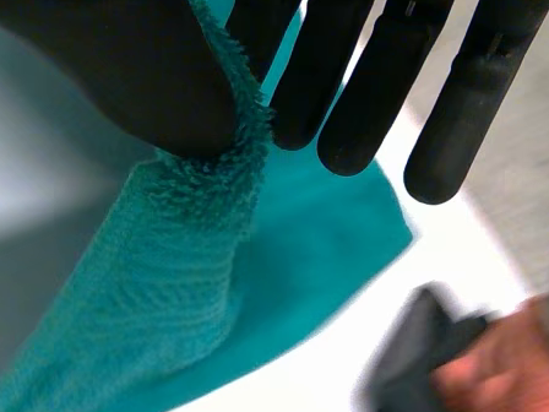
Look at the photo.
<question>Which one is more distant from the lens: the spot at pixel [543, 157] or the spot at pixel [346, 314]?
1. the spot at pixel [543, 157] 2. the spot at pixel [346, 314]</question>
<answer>1.</answer>
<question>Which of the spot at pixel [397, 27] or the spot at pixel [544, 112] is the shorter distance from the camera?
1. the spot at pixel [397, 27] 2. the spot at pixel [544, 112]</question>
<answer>1.</answer>
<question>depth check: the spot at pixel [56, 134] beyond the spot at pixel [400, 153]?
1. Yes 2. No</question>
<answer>2.</answer>
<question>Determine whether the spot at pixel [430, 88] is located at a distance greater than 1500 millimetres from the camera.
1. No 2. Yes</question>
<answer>1.</answer>
